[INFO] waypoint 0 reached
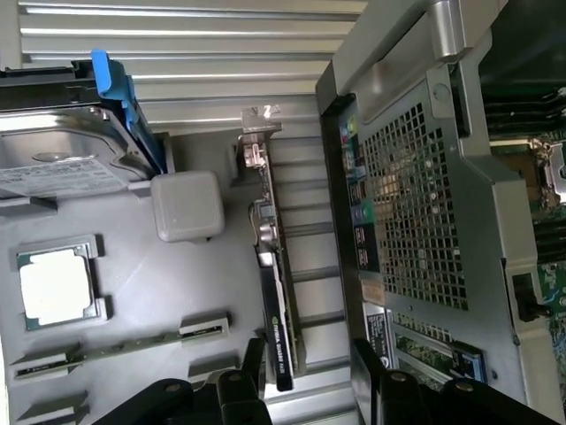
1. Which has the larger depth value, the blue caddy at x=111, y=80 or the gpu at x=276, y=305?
That would be the gpu.
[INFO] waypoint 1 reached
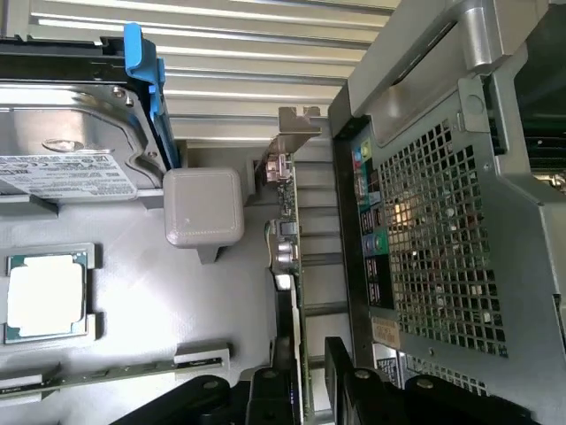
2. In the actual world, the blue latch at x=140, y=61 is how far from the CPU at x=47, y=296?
Just about 7.2 inches.
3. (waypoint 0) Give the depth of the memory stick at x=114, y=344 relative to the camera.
The memory stick at x=114, y=344 sits about 10.3 inches away.
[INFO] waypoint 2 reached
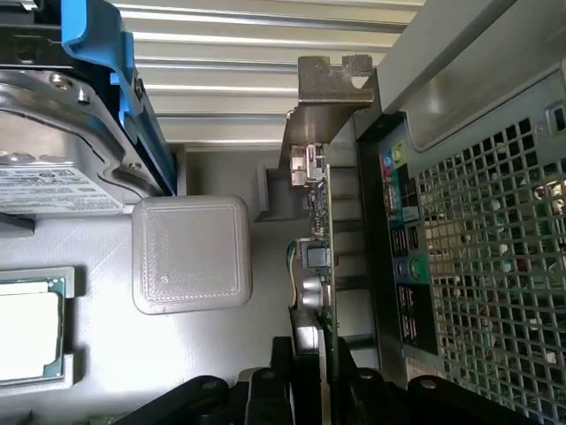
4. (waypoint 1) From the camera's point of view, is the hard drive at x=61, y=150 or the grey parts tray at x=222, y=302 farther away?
The grey parts tray is the farther one.
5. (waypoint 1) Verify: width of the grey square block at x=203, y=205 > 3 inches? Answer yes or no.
No
